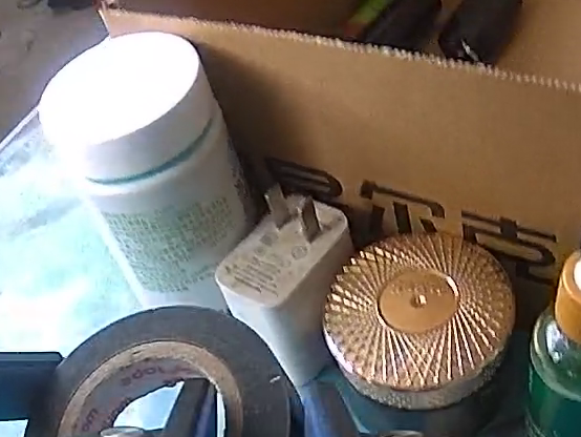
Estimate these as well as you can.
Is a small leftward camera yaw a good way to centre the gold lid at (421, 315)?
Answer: No.
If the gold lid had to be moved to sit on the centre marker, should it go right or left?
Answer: Left.
